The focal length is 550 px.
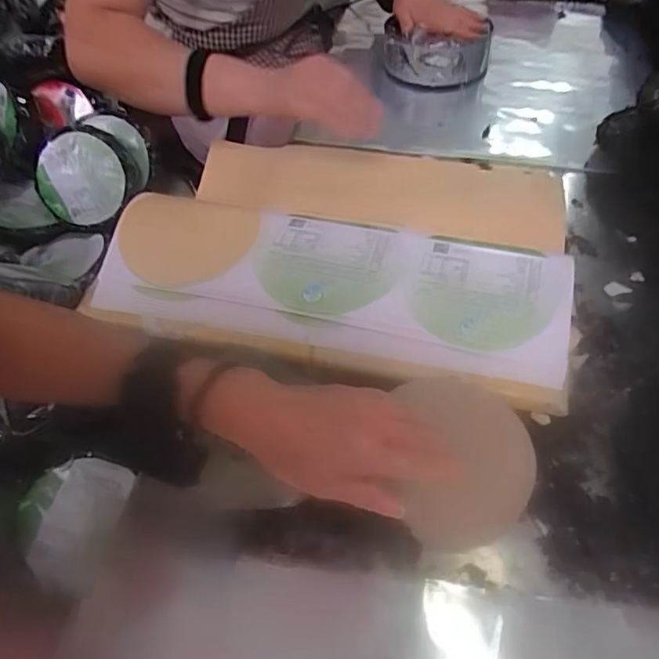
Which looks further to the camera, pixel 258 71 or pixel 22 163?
pixel 22 163

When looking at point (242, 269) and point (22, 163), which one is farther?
point (22, 163)

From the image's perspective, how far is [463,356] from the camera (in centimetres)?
52.6

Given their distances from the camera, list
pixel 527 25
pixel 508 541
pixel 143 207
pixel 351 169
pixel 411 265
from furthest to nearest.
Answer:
pixel 527 25, pixel 351 169, pixel 143 207, pixel 411 265, pixel 508 541

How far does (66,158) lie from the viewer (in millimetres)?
970

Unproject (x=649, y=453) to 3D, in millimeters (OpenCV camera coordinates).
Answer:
(284, 110, 471)

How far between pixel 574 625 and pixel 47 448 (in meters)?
0.637

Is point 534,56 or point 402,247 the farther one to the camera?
point 534,56

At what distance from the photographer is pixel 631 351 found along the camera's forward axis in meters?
0.557

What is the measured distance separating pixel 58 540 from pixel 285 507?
350 millimetres

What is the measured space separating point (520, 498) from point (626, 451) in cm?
11.0

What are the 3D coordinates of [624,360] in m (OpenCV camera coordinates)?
(0.303, 0.033, 0.551)

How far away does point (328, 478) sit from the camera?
35.9 cm

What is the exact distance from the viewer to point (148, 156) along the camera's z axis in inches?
39.86

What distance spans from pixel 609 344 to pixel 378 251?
0.261m

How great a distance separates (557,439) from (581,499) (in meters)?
0.056

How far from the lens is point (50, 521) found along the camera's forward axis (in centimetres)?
64.6

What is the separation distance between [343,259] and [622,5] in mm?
881

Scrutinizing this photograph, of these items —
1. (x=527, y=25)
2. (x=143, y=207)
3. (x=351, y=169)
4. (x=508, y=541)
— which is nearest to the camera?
(x=508, y=541)

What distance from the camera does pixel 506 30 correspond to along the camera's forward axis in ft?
3.529

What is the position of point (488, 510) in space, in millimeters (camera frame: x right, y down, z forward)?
(136, 155, 457)

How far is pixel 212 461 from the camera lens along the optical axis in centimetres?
44.0

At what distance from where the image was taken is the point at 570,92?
2.944ft
